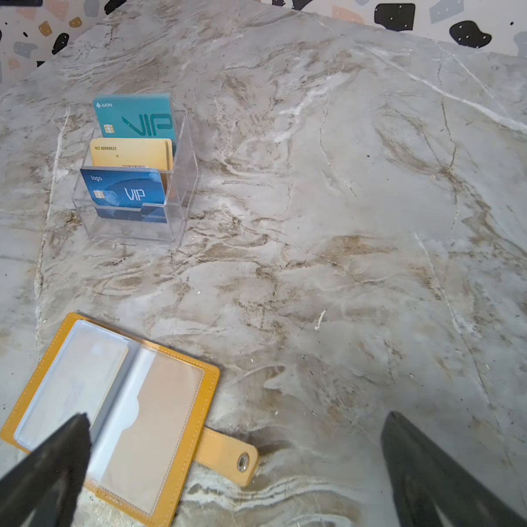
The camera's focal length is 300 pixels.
- Is the credit cards at 132,154 more or less of a hazard to an arm working on the left side of the view than to one on the right?
- More
- Is the gripper's right side, from the camera's view, the side facing the credit cards at 132,154?
- No
